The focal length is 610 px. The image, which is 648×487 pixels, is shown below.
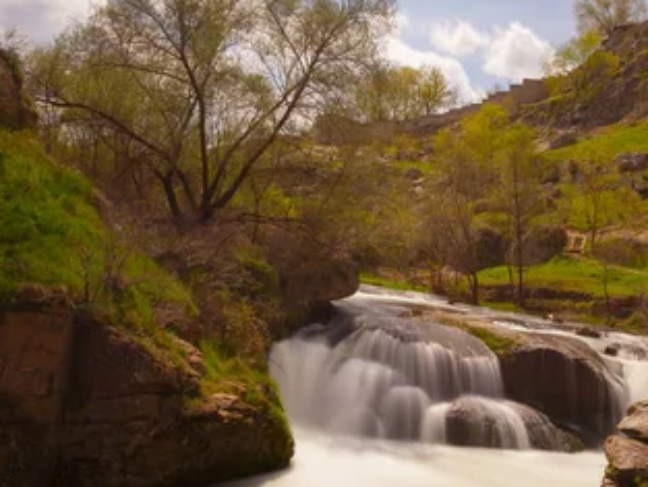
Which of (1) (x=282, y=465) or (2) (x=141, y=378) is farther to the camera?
(1) (x=282, y=465)

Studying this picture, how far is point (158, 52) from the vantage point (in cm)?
1860

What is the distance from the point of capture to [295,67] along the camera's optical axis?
1916 centimetres

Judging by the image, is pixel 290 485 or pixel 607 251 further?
pixel 607 251

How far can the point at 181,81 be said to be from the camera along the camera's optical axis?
19.0 metres

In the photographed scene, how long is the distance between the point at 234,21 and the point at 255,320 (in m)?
9.07

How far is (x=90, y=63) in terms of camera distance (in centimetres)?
1861

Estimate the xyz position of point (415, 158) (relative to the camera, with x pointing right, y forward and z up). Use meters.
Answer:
(11.25, 73.45, 10.25)

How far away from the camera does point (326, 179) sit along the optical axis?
19.9 metres

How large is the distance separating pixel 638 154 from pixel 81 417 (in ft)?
168

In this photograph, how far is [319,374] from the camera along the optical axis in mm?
16309

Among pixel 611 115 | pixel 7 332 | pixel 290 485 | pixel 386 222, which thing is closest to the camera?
pixel 7 332

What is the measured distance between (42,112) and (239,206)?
21.4 feet

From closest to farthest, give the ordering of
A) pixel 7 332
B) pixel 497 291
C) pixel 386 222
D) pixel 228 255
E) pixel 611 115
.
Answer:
pixel 7 332
pixel 228 255
pixel 386 222
pixel 497 291
pixel 611 115

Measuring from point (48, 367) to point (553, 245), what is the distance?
3794 cm

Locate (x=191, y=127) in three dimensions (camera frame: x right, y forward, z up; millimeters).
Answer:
(-4076, 20623, 3692)

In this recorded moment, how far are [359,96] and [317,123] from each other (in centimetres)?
154

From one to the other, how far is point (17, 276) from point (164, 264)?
5040 millimetres

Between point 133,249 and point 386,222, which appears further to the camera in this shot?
point 386,222

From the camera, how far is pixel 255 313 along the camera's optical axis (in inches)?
636

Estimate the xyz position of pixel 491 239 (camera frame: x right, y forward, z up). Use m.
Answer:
(11.85, 41.74, 0.30)

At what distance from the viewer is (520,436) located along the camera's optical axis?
576 inches

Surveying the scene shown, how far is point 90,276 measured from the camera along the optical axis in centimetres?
1032
